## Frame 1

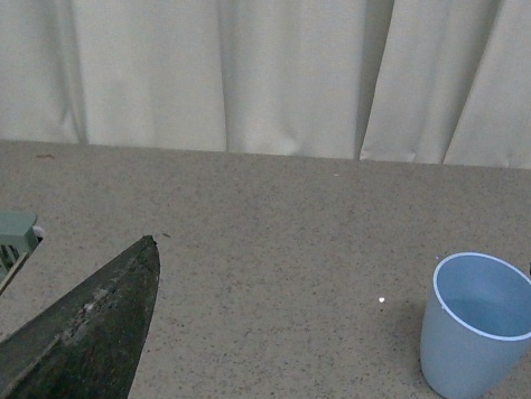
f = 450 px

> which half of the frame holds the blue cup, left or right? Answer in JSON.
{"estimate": "right"}
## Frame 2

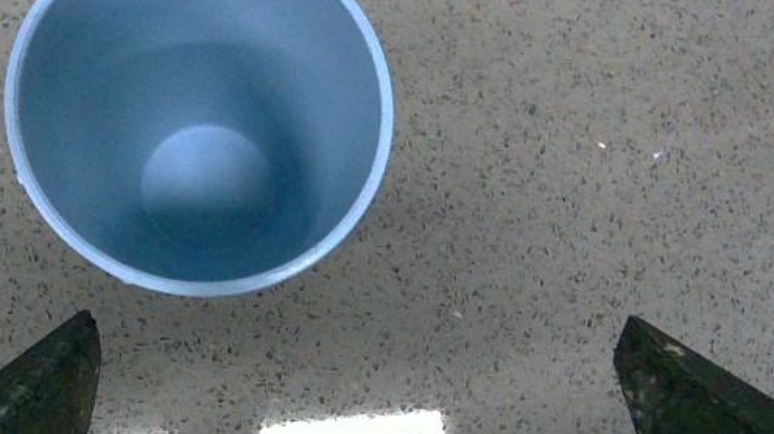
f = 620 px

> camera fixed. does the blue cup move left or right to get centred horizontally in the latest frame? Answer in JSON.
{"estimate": "right"}
